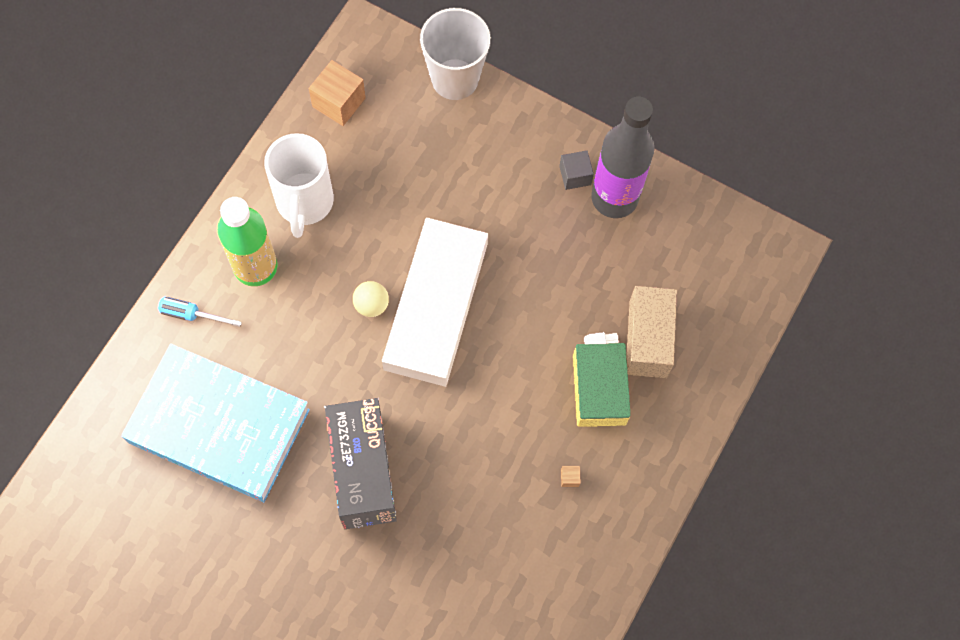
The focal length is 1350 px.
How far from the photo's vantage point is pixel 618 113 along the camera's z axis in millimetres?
2698

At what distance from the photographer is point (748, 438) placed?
2482mm

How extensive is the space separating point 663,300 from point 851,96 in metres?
1.31

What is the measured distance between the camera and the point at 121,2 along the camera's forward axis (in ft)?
9.05

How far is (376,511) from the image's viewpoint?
4.880 feet

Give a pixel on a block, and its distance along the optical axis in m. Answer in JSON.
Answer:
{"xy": [570, 476], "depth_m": 1.560}

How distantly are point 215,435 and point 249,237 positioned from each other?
23.1 centimetres

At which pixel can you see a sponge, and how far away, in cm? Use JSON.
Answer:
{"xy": [601, 384], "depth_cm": 157.6}

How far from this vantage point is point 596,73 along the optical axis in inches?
107.34

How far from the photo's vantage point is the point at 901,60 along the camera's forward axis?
275.0 centimetres

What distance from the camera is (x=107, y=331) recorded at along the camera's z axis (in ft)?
8.29

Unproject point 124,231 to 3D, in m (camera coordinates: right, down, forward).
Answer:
(-0.681, -0.170, 2.593)

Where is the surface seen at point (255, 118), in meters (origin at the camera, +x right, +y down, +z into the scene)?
(-0.444, -0.399, 2.678)

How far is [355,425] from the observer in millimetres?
1516

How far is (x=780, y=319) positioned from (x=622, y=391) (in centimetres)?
23.0

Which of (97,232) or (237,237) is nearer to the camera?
(237,237)

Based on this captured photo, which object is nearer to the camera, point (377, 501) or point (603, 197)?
point (377, 501)

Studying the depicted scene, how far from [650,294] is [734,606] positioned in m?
0.98

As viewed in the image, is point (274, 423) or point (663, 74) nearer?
point (274, 423)
